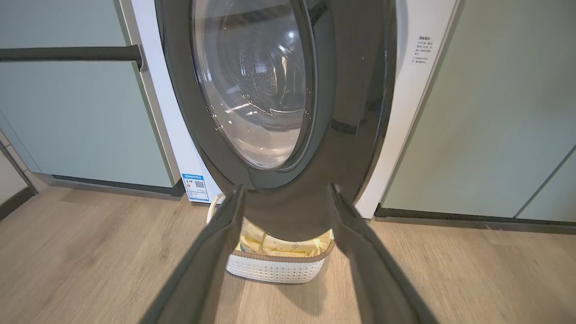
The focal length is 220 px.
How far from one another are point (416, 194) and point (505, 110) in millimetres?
289

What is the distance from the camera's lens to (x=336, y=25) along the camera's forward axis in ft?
0.439

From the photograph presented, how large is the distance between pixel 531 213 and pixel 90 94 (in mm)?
1291

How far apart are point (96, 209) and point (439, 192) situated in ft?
3.606

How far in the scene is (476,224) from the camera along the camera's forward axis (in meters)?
0.732

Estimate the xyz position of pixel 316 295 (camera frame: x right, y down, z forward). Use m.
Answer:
(0.074, 0.336, 0.535)

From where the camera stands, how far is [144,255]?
612mm

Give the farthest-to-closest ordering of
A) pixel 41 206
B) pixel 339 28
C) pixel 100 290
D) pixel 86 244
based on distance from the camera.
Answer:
pixel 41 206
pixel 86 244
pixel 100 290
pixel 339 28

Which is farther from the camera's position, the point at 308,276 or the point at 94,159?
the point at 94,159

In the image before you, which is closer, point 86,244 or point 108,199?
point 86,244

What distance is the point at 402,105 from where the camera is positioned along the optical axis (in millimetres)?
478

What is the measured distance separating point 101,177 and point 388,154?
2.916 feet

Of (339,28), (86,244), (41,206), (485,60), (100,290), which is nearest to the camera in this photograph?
(339,28)

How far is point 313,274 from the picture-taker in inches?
20.40

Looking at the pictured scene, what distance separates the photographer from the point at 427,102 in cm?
46.7

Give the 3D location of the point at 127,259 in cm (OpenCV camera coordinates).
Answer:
(-44.4, 28.3, 60.1)

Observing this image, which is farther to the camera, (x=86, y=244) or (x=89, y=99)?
(x=86, y=244)

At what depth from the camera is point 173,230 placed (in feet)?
2.237

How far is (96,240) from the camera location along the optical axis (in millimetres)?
646

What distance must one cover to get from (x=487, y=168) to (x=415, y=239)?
28.6cm

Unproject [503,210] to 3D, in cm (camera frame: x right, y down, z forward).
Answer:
(65.2, 15.7, 63.0)

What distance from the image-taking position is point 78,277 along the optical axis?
21.75 inches

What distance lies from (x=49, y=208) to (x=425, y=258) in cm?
125.6
